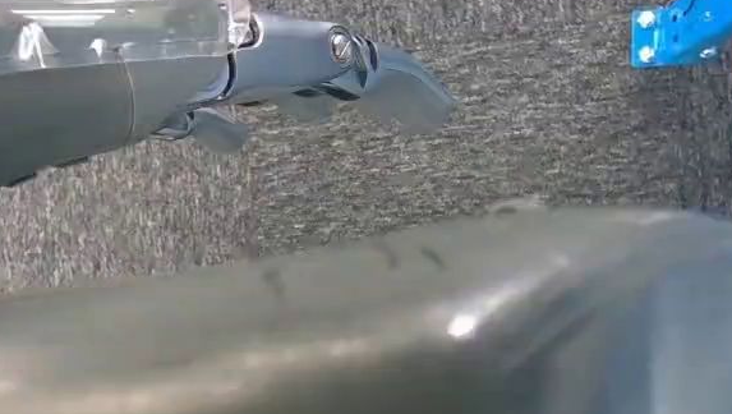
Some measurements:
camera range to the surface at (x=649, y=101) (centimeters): 66
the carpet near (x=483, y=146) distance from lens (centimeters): 68
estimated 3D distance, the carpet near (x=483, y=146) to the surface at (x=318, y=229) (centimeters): 22
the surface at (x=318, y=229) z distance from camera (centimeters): 69
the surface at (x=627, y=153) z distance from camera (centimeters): 66
